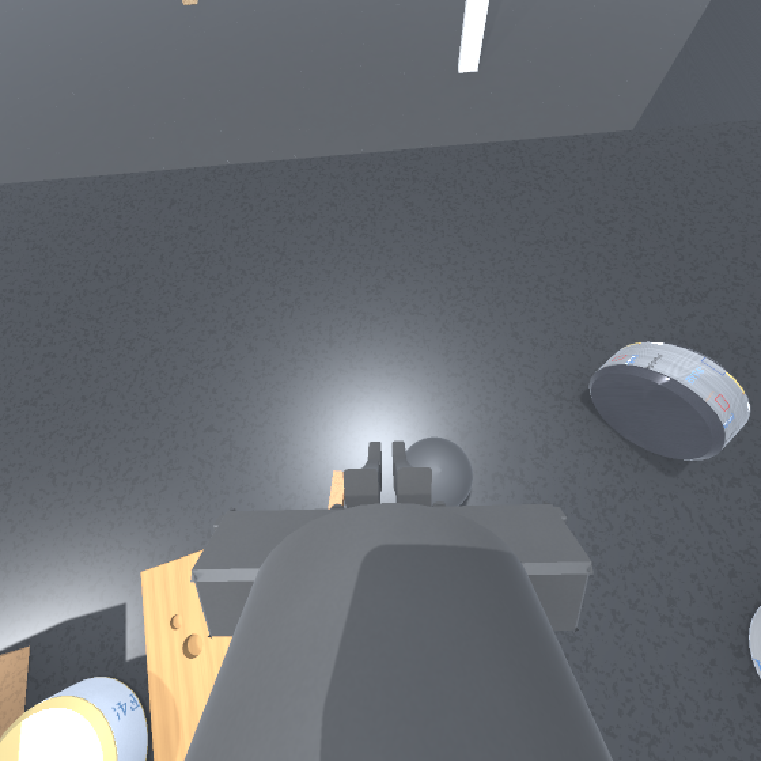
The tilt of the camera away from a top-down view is 21 degrees.
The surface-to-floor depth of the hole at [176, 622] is 0.3 centimetres.
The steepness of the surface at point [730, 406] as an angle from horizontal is 27 degrees.
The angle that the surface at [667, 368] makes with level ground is 27 degrees.
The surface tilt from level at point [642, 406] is 90 degrees.
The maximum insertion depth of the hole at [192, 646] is 0.6 centimetres.
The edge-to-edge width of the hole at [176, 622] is 1.0 centimetres.
